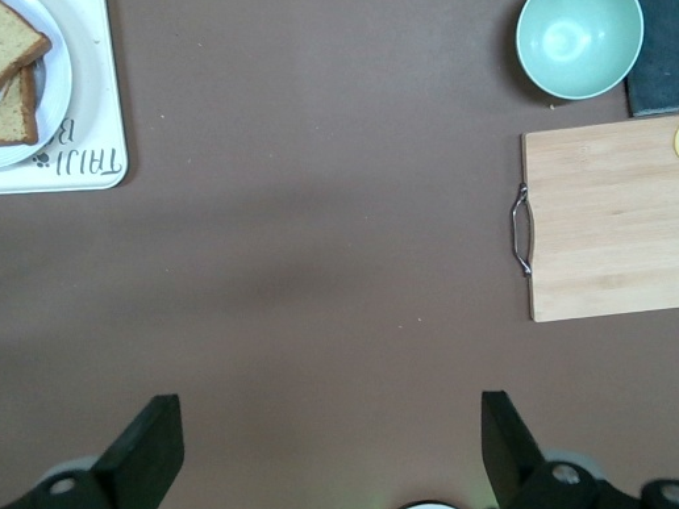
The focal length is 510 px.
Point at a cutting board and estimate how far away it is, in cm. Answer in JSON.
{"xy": [629, 220], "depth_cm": 60.7}
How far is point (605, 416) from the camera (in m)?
0.665
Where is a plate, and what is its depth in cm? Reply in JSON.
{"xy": [53, 71], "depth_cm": 58.7}
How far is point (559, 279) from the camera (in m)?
0.622
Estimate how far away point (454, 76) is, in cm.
58.6
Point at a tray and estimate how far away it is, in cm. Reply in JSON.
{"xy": [84, 157], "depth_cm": 60.6}
